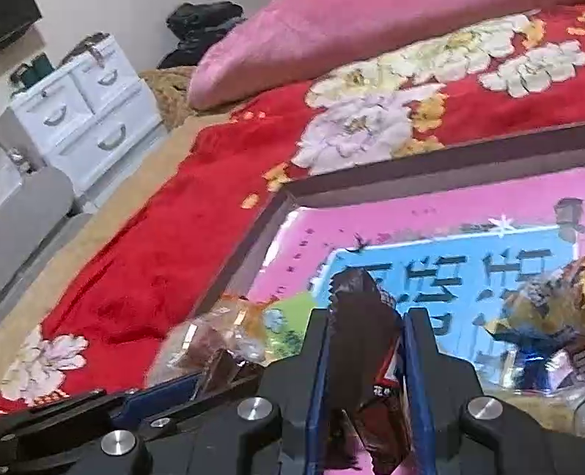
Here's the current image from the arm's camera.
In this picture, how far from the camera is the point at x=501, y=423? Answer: ~7.0cm
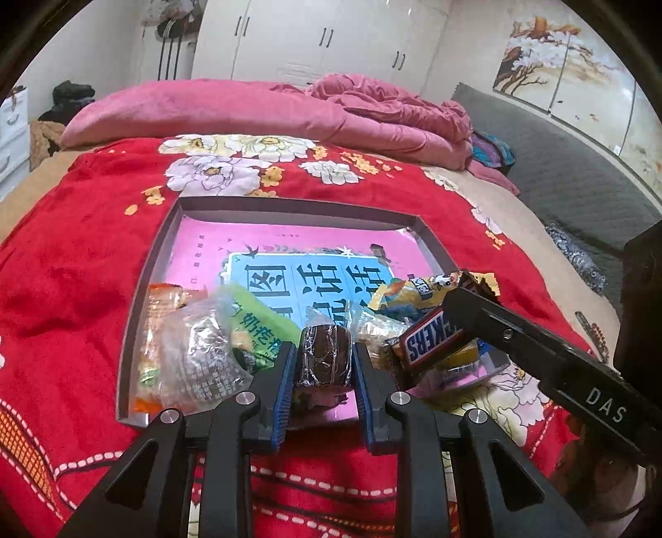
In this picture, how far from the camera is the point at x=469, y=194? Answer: ~67.8cm
